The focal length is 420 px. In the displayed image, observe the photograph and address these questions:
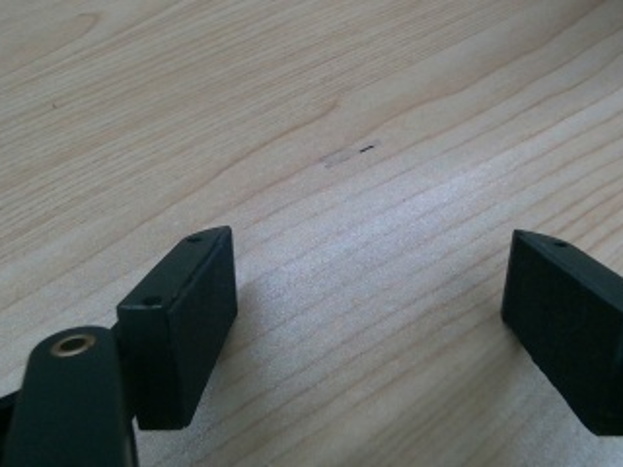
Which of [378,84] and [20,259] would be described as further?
[378,84]

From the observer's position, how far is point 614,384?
2.40 inches

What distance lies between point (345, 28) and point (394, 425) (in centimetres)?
13.8

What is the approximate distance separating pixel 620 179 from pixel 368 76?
0.086 meters

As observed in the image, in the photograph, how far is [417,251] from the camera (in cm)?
11.3

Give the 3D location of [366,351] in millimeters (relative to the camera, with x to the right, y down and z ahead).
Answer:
(13, 28, 100)

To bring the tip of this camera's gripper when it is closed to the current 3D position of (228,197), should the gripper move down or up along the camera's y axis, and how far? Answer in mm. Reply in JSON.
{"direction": "up", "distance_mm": 18}

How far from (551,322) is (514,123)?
82 mm

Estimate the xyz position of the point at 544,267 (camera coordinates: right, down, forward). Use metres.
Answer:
(0.043, 0.006, 0.076)

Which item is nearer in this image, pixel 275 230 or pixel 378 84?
pixel 275 230

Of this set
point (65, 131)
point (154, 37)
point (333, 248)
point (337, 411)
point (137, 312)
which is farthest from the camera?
point (154, 37)

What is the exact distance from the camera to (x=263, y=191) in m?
0.124

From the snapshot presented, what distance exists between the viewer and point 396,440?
0.298ft

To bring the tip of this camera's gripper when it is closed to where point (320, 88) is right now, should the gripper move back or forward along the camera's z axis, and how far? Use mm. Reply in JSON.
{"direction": "forward", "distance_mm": 32}

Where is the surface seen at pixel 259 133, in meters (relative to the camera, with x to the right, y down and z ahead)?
(-0.016, -0.032, 0.135)

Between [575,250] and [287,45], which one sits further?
[287,45]

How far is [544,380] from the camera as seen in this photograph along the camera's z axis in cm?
9.5

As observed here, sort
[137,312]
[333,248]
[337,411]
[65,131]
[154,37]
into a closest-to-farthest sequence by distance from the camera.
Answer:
[137,312]
[337,411]
[333,248]
[65,131]
[154,37]

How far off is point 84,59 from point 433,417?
0.163m

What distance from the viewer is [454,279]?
0.357 ft

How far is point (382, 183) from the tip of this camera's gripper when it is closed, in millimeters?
26

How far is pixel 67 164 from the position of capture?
131 millimetres

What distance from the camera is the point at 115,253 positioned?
116mm

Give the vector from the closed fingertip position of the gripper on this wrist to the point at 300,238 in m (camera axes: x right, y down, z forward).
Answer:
(-0.017, -0.006, 0.003)

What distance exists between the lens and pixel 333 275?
11.1cm

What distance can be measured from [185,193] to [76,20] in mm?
99
